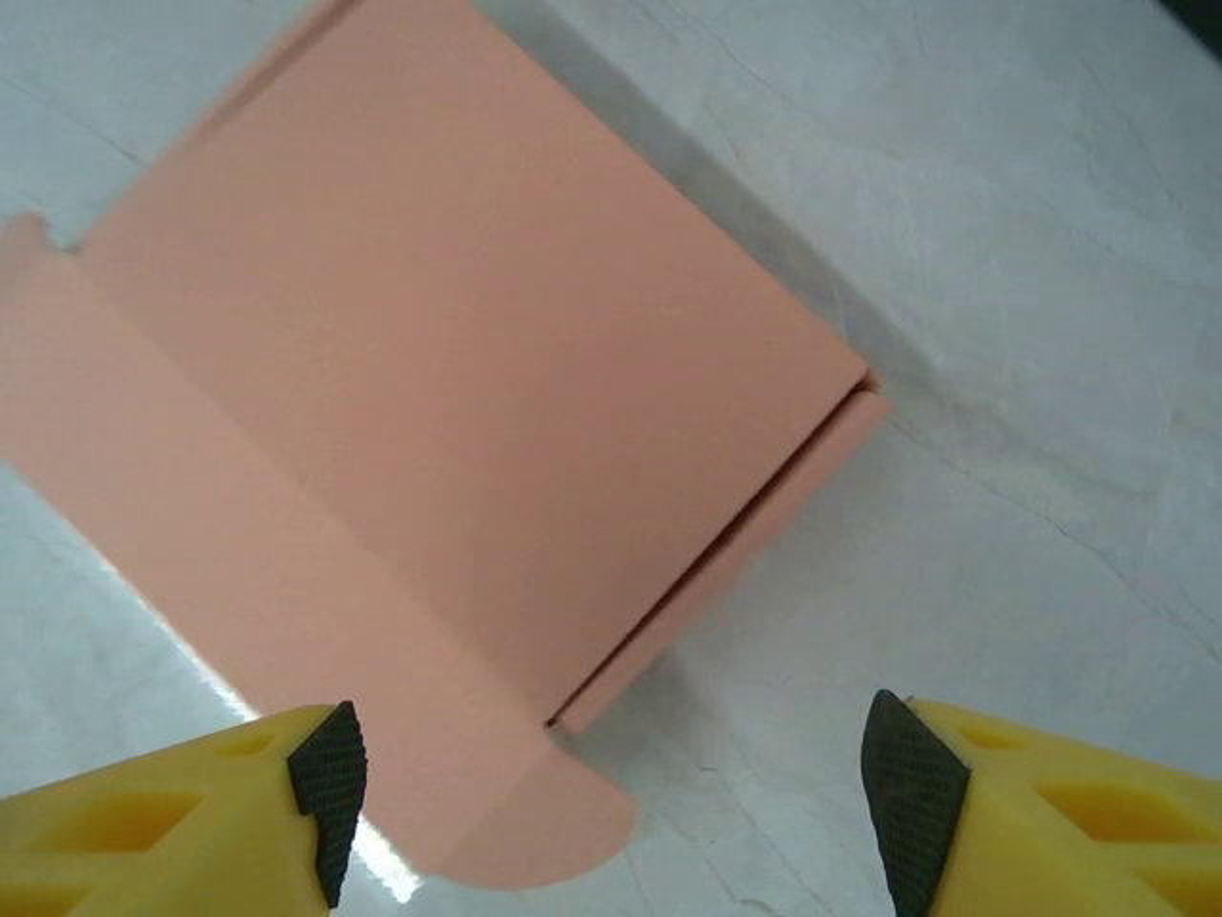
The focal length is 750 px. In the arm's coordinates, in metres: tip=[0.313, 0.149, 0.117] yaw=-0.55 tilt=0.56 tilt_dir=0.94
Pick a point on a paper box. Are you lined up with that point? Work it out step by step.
Paper box: pixel (426, 409)
Where the gripper would land: (598, 662)
Error right in the image ~ -0.035 m
Error up in the image ~ 0.052 m
Image right, in the arm's axes = (cos(yaw), sin(yaw)) = (cos(-0.55), sin(-0.55)) = (0.853, -0.523)
Image up, in the arm's axes = (-sin(yaw), cos(yaw)) = (0.523, 0.853)
Move = error right * image right + error up * image up = -0.035 * (0.853, -0.523) + 0.052 * (0.523, 0.853) = (-0.003, 0.063) m
New position = tip + move = (0.313, 0.149) + (-0.003, 0.063) = (0.310, 0.212) m
Distance to move = sqrt((-0.003)**2 + 0.063**2) = 0.063 m
Lined up (within 0.02 m)? 0.063 >= 0.02, so no
